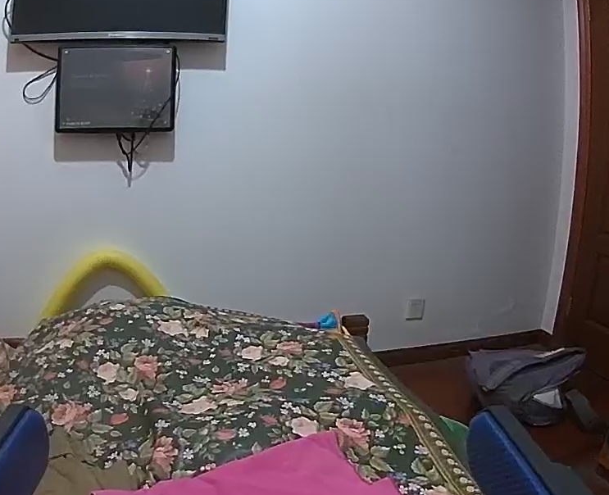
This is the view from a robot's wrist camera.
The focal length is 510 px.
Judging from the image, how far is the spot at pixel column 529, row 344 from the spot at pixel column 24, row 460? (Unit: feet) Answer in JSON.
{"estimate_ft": 8.9}
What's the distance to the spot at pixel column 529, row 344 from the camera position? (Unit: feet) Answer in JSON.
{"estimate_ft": 8.1}
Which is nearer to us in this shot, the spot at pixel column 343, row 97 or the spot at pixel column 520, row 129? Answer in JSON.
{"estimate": "spot at pixel column 343, row 97"}
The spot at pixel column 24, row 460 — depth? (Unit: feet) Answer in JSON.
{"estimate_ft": 0.3}
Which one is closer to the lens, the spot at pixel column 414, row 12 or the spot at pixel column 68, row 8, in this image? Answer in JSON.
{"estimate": "spot at pixel column 68, row 8"}
